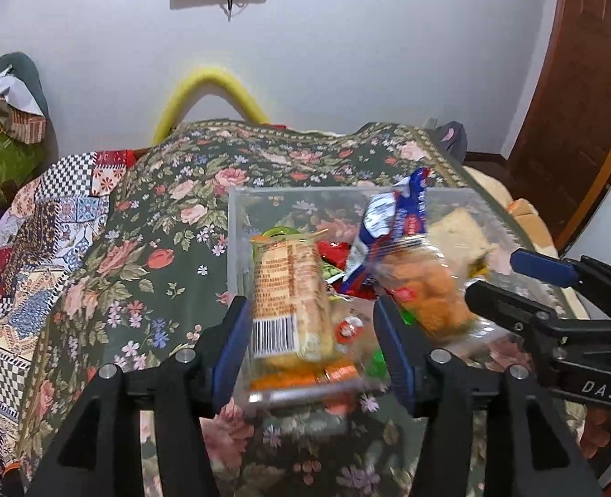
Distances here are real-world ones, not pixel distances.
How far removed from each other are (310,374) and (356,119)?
4.809ft

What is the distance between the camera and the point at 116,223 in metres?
0.320

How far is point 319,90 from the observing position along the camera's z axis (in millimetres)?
1192

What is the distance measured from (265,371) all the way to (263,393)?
0.012 meters

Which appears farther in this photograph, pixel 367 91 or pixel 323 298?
pixel 367 91

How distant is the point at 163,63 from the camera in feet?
2.949

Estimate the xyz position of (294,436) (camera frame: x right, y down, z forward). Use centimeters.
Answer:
(-0.9, 13.3, 16.4)

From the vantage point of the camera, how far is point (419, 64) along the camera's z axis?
1146 millimetres

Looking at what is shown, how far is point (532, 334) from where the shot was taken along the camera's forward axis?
8.5cm

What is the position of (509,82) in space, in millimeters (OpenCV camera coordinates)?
(1400, -1112, 1265)

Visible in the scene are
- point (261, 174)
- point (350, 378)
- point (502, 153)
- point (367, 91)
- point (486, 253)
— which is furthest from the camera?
point (502, 153)

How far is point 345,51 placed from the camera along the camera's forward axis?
1.056 m

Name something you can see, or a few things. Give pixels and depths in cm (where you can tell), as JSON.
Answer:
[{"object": "clear plastic bin", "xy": [241, 210]}, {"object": "wooden door", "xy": [585, 96]}, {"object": "barcode", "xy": [275, 335], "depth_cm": 13.2}, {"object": "floral bedspread", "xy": [169, 228], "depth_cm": 28.0}]

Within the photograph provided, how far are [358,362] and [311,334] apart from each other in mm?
31

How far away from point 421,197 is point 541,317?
0.133 meters

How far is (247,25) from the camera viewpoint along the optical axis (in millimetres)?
878

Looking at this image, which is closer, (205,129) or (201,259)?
(201,259)

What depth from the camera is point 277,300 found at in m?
0.144
